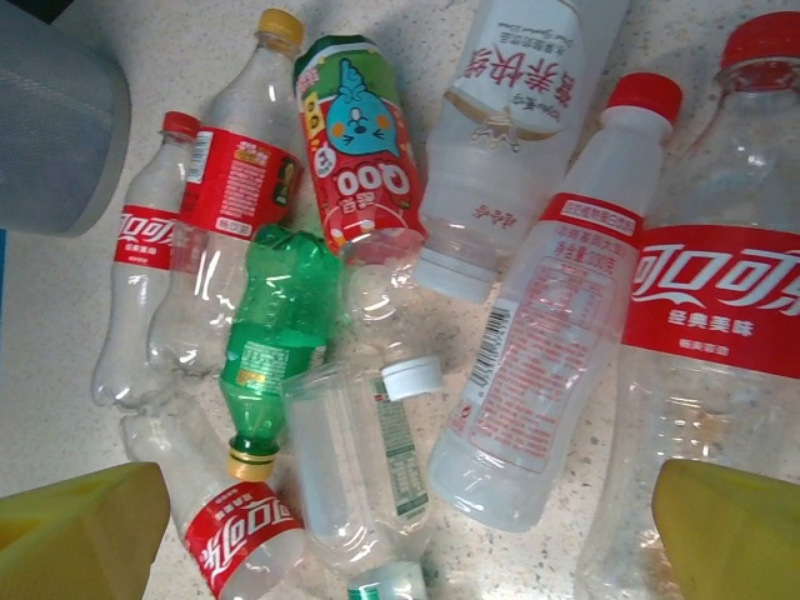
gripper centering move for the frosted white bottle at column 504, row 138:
Right 41 mm, up 44 mm.
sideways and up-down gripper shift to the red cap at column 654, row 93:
Right 105 mm, up 62 mm.
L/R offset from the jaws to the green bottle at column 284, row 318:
Left 71 mm.
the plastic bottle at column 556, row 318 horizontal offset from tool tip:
Right 60 mm.
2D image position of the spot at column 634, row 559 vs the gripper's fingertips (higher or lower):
Lower.
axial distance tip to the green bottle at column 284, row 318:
187 mm.
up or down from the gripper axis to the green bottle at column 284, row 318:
Down.
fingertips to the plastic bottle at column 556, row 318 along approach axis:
105 mm.
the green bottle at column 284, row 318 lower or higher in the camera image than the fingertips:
Higher.
